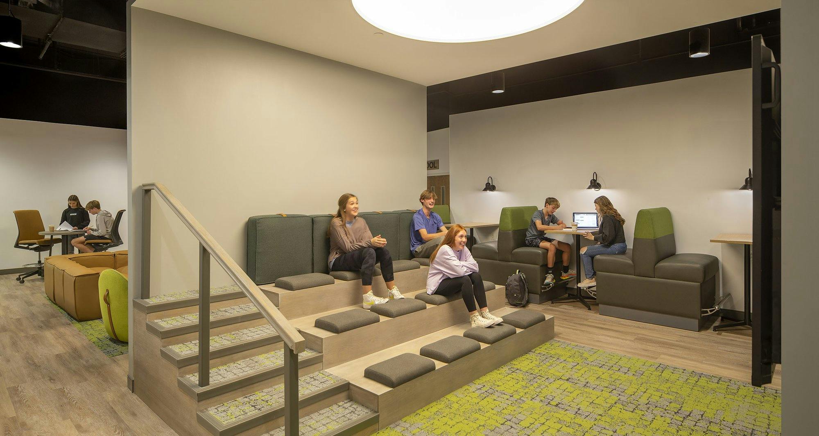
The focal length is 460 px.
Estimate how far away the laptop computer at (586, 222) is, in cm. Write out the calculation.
Edges: (572, 221), (598, 221)
Physical size ≈ 39.2 cm
Apparent size = 598 − 572 = 26 px
Depth = focal length × physical size ÷ apparent size = 460 × 39.2 ÷ 26 = 693.5 cm
